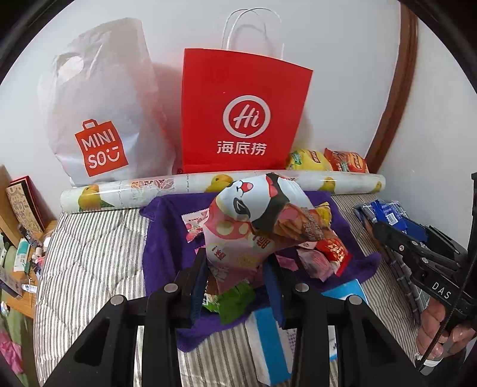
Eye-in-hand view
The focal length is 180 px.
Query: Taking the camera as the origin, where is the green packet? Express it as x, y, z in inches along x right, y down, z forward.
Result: (-0.2, 3.8, 6.5)
